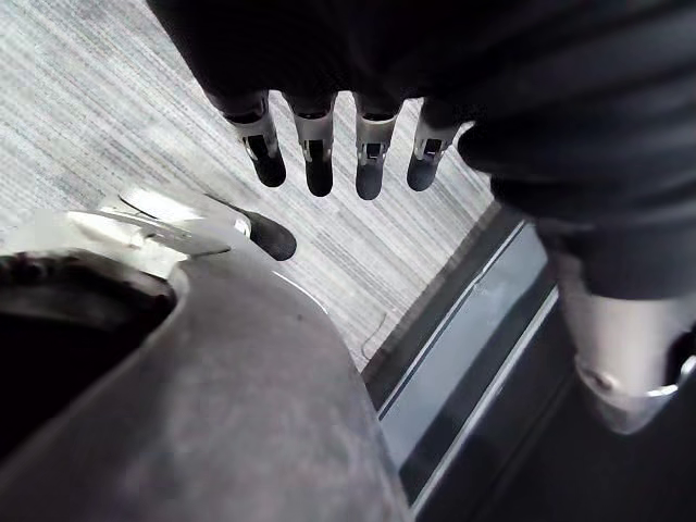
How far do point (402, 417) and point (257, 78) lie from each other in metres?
0.603

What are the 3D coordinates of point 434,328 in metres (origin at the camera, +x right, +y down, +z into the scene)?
(0.140, 0.107, 0.611)

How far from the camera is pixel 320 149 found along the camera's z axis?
0.149 meters

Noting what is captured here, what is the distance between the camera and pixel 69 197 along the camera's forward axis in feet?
1.616

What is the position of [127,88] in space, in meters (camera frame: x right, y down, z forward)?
(-0.346, -0.273, 0.497)

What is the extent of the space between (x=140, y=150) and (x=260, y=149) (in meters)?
0.500

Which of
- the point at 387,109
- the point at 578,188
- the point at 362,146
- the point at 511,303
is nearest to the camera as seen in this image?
the point at 578,188

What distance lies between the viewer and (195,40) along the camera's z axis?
0.069 metres

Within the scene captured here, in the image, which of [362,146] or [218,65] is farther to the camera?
[362,146]

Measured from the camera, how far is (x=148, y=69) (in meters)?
0.501

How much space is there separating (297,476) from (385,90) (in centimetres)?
9.7

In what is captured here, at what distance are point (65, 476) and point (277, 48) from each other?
9.2 centimetres

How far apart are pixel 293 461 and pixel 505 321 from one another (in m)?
0.636

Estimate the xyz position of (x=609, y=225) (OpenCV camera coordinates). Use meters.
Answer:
(0.049, -0.009, 0.065)

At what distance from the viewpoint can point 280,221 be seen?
0.609 metres

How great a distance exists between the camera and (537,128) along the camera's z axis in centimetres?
5.9

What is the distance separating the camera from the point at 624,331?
0.085 m

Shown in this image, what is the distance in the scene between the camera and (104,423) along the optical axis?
2.86 inches

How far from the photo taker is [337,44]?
6.4 centimetres

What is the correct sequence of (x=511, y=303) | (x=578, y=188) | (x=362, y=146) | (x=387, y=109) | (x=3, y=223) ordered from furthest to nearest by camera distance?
(x=511, y=303), (x=3, y=223), (x=362, y=146), (x=387, y=109), (x=578, y=188)

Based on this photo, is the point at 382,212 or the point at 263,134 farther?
the point at 382,212

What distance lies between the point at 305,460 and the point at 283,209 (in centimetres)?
55.5

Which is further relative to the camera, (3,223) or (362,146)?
(3,223)
